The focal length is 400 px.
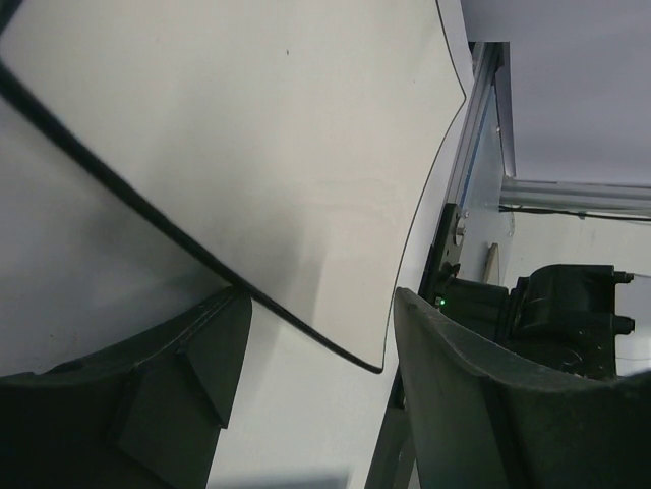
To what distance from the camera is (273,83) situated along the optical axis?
144 mm

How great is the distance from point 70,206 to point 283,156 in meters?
0.081

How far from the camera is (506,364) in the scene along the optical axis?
0.255 ft

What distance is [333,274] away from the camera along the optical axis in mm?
208

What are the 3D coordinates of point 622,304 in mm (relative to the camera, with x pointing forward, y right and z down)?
(287, 213, 40)

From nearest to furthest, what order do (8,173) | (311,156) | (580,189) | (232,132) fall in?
(8,173), (232,132), (311,156), (580,189)

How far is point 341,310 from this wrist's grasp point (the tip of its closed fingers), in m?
0.078

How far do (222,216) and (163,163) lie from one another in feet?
0.093

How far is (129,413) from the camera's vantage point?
0.213ft

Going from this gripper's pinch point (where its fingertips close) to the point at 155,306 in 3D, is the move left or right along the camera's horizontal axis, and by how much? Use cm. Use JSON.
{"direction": "left", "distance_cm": 4.7}

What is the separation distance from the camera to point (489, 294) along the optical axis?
35.0 cm

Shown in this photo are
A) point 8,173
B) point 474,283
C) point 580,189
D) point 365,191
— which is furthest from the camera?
point 580,189

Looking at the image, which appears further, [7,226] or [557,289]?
[557,289]

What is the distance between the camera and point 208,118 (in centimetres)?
12.1

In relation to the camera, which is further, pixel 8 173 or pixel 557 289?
pixel 557 289

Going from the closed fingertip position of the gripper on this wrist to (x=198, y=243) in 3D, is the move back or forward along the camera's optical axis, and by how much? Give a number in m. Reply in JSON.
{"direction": "back", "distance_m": 0.023}

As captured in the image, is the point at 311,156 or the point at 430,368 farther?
the point at 311,156

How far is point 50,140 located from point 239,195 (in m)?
0.061

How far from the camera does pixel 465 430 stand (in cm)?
6.9

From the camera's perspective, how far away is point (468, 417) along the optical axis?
2.65 inches

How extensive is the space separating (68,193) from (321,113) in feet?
0.366

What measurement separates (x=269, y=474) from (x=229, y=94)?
0.165 meters

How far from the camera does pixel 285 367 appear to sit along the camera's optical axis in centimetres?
18.2

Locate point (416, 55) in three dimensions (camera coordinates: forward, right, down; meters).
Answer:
(0.260, 0.057, -0.126)

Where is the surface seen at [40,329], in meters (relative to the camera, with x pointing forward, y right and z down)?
(0.091, -0.067, 0.019)

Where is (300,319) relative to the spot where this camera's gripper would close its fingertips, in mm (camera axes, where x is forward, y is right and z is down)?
(39, -9, 17)

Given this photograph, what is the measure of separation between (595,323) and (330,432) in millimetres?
203
